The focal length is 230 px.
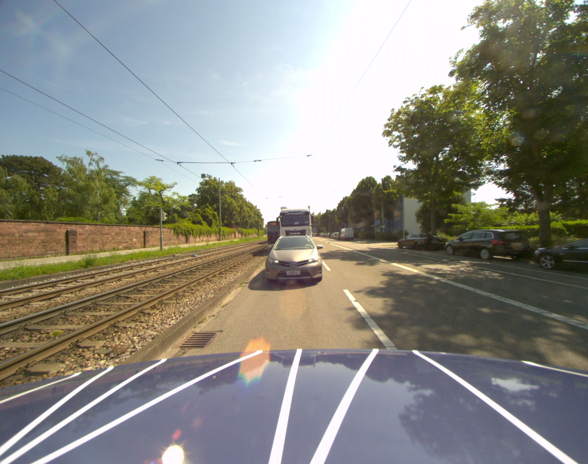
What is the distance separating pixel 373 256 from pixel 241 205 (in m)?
51.1

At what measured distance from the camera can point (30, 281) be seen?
7568 mm

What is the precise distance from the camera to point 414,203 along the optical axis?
38.0 metres

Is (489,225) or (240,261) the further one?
(489,225)

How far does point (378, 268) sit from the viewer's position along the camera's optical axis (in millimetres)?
9685

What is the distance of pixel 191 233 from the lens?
29.9m

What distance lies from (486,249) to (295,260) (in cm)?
1158

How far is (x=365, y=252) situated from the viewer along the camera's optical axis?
56.4 ft

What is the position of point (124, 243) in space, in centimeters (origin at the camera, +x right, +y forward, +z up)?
(-1394, 1895, -96)

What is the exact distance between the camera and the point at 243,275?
908 centimetres

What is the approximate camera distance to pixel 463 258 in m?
13.2

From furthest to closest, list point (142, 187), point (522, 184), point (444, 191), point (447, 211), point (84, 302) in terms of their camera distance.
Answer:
point (142, 187) > point (447, 211) > point (444, 191) > point (522, 184) > point (84, 302)

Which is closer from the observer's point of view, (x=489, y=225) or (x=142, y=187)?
(x=489, y=225)

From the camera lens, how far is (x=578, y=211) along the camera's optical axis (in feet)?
86.3

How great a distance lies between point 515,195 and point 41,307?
42.6 metres

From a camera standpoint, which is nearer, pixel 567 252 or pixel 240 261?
pixel 567 252

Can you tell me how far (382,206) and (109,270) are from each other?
3727 centimetres

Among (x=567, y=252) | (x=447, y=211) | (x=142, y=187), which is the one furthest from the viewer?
(x=142, y=187)

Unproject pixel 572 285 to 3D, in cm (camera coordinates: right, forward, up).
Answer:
(841, 653, -163)

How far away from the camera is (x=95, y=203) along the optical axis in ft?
107

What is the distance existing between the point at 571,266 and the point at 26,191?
56649 mm

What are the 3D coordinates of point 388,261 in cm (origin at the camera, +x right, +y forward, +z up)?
(496, 1166, -156)

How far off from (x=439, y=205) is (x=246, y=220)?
62109 mm
